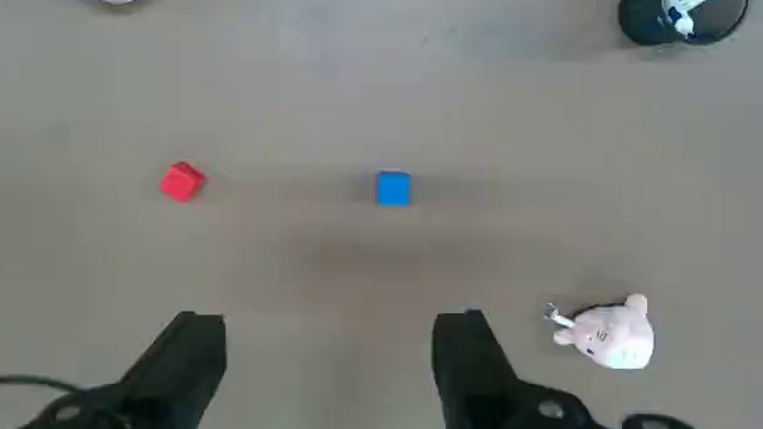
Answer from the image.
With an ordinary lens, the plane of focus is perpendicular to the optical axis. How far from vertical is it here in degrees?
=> 74
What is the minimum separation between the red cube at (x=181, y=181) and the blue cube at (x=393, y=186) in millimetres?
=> 211
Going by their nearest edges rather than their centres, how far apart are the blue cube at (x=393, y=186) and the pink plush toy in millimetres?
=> 233
